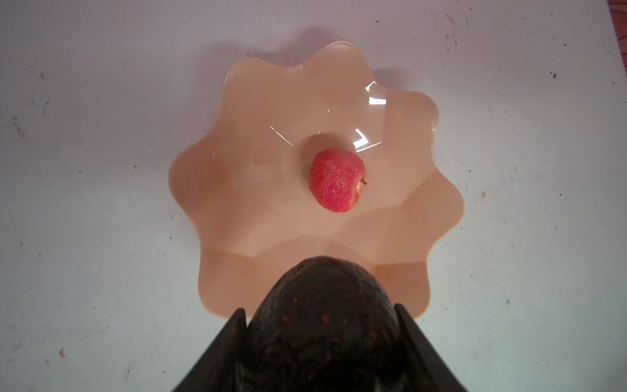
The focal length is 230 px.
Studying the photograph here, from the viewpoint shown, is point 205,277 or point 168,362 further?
point 168,362

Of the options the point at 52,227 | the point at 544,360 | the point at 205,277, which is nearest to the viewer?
the point at 205,277

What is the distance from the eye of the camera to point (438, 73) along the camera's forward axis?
0.989 feet

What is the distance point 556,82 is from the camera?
33.9cm

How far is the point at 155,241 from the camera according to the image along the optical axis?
0.227m

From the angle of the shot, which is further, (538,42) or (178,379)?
(538,42)

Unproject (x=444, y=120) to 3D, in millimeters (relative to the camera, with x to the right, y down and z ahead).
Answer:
(173, -93, 299)

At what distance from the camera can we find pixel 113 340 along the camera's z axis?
216 millimetres

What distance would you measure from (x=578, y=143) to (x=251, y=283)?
495 mm

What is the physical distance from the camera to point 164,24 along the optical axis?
0.791ft

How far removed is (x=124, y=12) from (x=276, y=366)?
33.9 cm

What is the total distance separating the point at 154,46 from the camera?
0.238m

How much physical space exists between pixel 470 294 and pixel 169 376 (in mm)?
352

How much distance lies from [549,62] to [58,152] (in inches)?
24.75

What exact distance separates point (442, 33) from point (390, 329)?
1.214ft

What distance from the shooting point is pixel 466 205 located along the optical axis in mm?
298

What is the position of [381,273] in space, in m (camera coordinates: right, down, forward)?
(0.071, 0.075, 0.237)

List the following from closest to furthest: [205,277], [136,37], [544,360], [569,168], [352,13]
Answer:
[205,277]
[136,37]
[352,13]
[544,360]
[569,168]

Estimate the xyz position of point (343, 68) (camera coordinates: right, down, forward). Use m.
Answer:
(0.029, -0.115, 0.218)

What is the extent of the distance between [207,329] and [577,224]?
1.665ft

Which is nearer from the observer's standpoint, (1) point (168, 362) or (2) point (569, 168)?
(1) point (168, 362)

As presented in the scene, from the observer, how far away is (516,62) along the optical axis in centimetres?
32.7

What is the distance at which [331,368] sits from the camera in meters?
0.065
